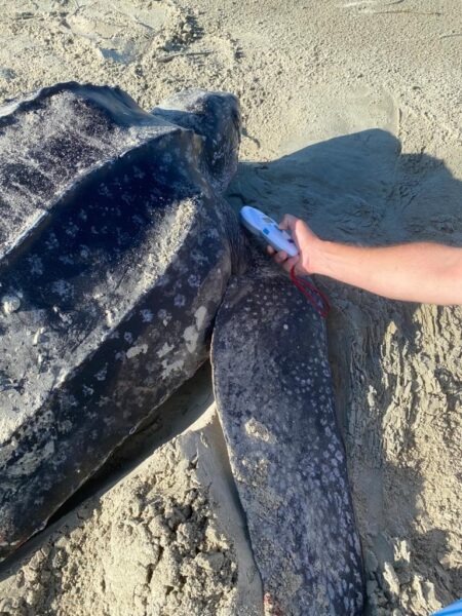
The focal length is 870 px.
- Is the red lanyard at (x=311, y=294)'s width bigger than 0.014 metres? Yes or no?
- yes
